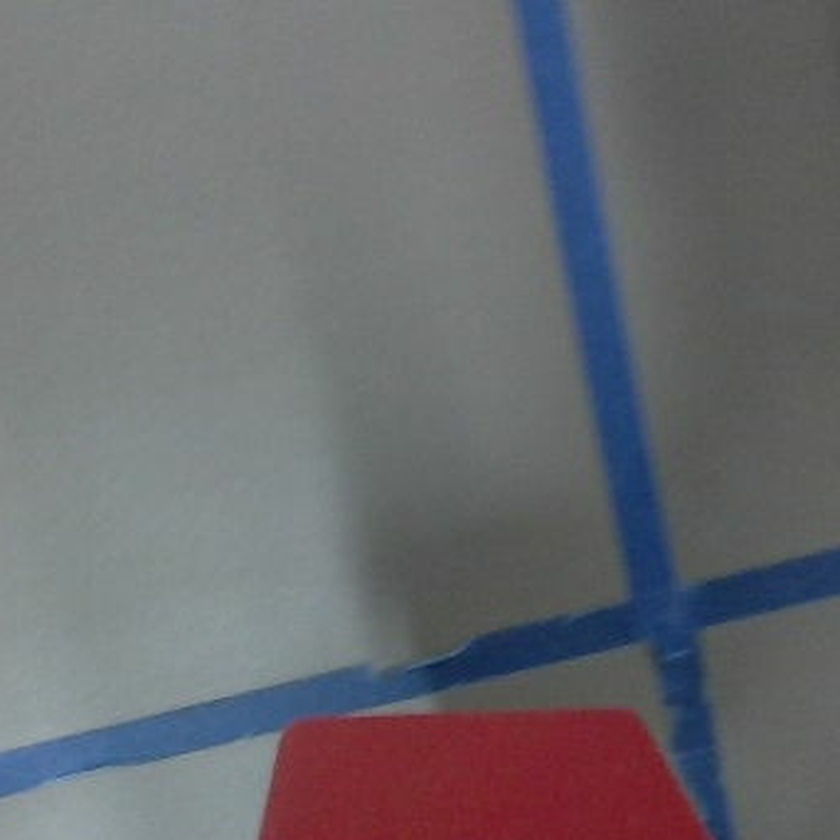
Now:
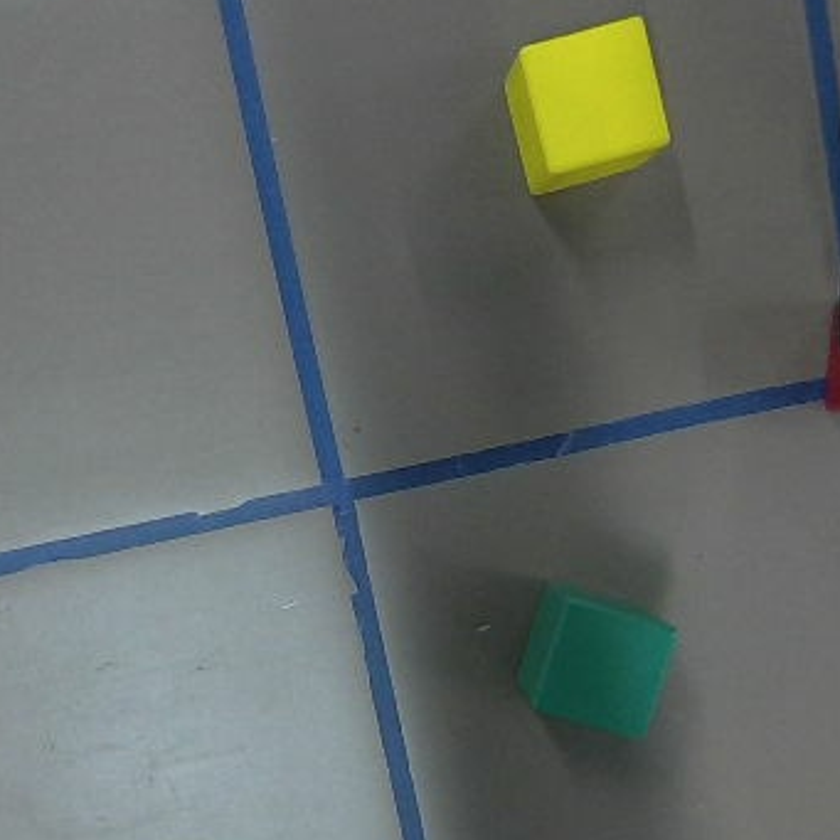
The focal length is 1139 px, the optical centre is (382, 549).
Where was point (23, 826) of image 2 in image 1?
out of view
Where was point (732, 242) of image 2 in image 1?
out of view
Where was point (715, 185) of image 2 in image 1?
out of view
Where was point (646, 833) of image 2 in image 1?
out of view
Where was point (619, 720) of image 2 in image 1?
out of view
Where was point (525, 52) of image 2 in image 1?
out of view
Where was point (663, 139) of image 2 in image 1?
out of view
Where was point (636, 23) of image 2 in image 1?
out of view
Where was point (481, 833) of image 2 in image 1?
out of view
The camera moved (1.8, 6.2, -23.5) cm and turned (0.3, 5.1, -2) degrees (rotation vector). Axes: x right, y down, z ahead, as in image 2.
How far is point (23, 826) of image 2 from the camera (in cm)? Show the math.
In image 1: out of view, so can't triangulate
Depth ≈ 52.5 cm
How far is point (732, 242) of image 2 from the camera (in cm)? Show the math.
In image 1: out of view, so can't triangulate
Depth ≈ 50.0 cm
